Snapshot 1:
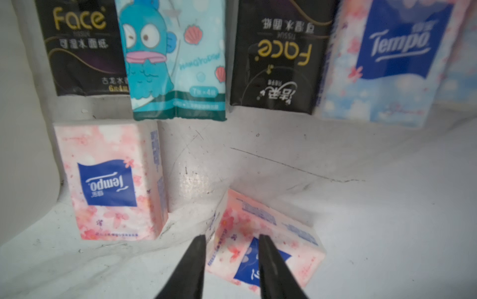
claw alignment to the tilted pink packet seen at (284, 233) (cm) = 3 right, 0 up
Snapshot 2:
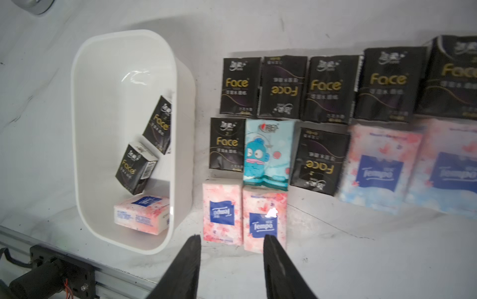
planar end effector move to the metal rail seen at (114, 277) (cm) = 23 left, 26 down
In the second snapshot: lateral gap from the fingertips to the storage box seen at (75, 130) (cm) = 21 left
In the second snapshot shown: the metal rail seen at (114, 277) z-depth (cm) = 32
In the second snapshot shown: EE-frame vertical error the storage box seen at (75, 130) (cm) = 1 up
